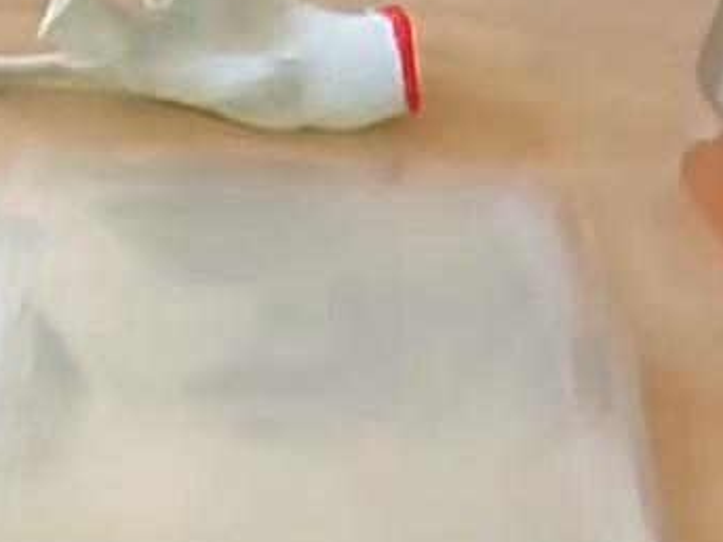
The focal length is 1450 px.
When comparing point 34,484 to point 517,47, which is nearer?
point 34,484

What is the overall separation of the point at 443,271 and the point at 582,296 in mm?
53

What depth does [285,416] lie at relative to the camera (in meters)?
0.52

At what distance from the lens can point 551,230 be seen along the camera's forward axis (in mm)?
591

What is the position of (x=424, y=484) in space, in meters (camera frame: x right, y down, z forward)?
(0.021, 0.072, 0.501)

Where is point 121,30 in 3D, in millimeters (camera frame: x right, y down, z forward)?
(-99, -99, 587)

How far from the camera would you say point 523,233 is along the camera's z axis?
23.22 inches

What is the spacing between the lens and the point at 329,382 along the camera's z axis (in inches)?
20.76

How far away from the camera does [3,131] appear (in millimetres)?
589

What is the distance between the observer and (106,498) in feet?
1.56

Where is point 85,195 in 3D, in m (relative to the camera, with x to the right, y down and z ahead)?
(-0.110, -0.030, 0.570)

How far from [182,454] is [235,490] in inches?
0.87

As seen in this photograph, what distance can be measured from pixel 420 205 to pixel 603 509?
6.19 inches

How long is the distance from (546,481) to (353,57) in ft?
0.65

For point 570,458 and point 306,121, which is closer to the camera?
point 570,458

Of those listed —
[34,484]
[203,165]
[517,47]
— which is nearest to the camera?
[34,484]

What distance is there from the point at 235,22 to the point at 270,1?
2.4cm

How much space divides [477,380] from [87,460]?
14.3cm

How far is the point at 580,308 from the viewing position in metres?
0.56

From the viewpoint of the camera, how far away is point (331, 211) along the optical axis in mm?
593

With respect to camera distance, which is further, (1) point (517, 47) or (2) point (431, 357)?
(1) point (517, 47)

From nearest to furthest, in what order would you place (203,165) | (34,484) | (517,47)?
1. (34,484)
2. (203,165)
3. (517,47)

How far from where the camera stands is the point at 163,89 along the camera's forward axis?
1.946ft
